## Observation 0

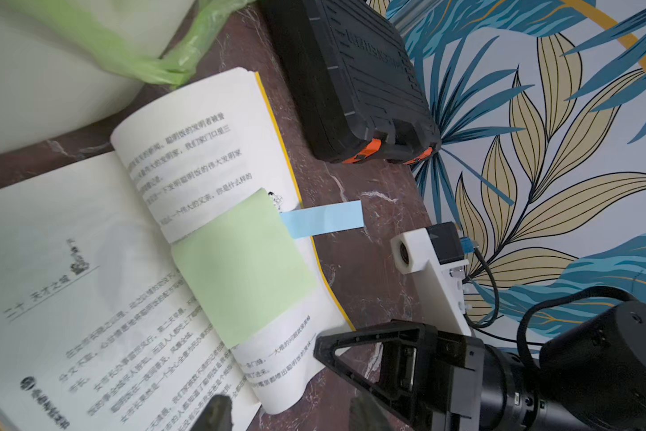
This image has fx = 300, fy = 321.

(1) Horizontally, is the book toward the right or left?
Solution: Left.
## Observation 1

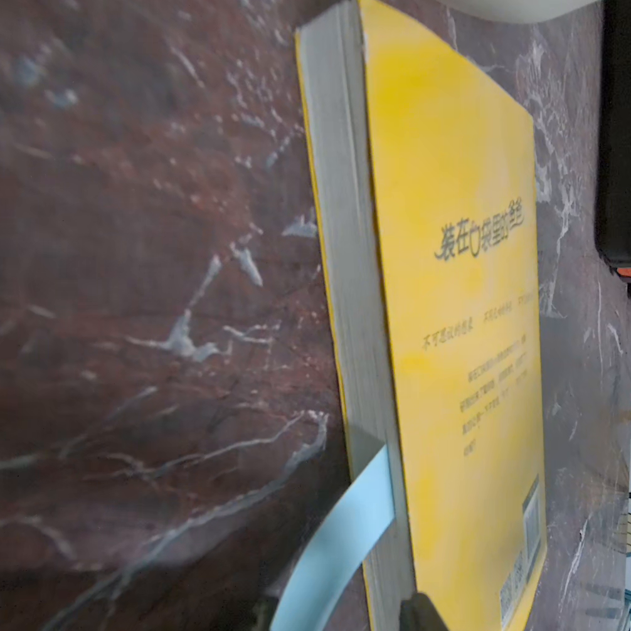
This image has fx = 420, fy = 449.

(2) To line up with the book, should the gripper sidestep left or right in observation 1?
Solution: Right.
